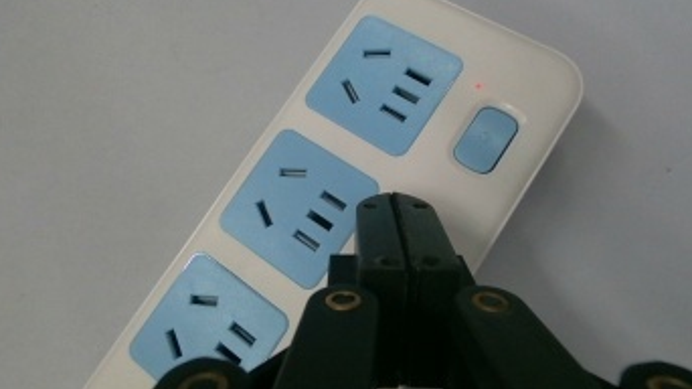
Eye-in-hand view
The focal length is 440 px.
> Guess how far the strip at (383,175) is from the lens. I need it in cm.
~11.7 centimeters
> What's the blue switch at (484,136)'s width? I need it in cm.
~1.0 centimeters
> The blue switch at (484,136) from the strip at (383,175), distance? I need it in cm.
~2.8 centimeters
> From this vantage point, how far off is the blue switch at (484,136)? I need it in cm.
~11.5 centimeters
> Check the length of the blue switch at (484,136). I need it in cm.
~1.7 centimeters
